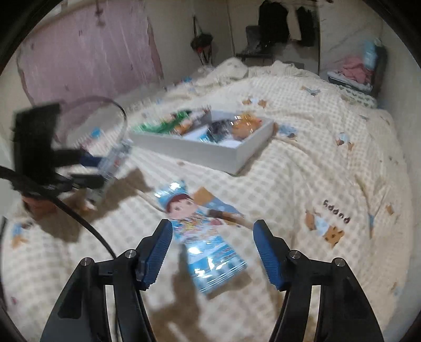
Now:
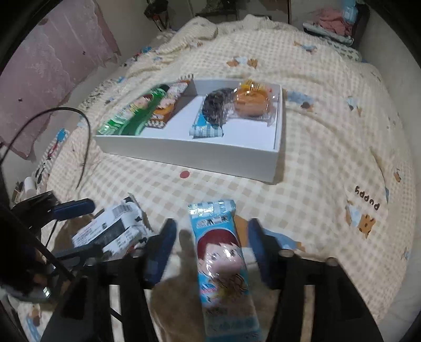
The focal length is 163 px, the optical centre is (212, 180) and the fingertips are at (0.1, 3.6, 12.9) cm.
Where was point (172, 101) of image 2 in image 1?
[190, 123]
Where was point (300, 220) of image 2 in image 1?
[249, 200]
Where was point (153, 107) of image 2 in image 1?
[175, 123]
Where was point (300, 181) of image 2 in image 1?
[258, 178]
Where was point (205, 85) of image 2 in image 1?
[217, 115]
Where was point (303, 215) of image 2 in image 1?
[253, 197]
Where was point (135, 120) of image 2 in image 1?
[160, 129]
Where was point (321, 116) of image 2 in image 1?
[300, 143]
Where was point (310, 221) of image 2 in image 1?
[258, 203]
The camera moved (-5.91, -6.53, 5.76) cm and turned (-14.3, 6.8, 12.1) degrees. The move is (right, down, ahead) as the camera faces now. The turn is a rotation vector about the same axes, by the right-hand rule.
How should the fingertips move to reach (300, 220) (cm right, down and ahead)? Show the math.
In image 1: (249, 200)
Lens distortion: too large to triangulate
Depth ≈ 12.6 cm
Right of the camera ≈ 7.8 cm
Down from the camera ≈ 3.6 cm
From the fingertips = (right, down, depth) - fingertips = (7.8, 3.6, 12.6) - (0.1, 3.6, 12.9) = (7.7, 0.0, -0.3) cm
Between the fingers? no
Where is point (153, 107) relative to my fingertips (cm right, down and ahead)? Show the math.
In image 1: (175, 123)
Lens distortion: too large to triangulate
Depth ≈ 25.1 cm
Right of the camera ≈ -10.3 cm
Down from the camera ≈ -12.7 cm
From the fingertips = (right, down, depth) - fingertips = (-10.3, -12.7, 25.1) - (0.1, 3.6, 12.9) = (-10.4, -16.3, 12.2) cm
Between the fingers? no
